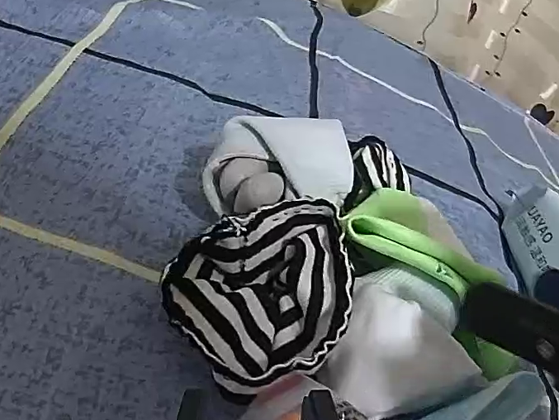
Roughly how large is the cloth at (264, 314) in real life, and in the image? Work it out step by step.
Actual span ≈ 5.3 cm
Edge pixels: (239, 217), (281, 377)
Span in pixels = √((281 − 239)² + (377 − 217)²) = 165 px
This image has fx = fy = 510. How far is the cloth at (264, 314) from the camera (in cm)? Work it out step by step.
Depth = focal length × actual span ÷ span in pixels = 510 × 5.3 ÷ 165 = 16.4 cm
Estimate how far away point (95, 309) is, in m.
0.17
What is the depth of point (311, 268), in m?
0.17
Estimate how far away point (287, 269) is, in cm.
16.9
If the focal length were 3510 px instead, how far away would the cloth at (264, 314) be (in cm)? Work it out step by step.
Depth = focal length × actual span ÷ span in pixels = 3510 × 5.3 ÷ 165 = 112.7 cm
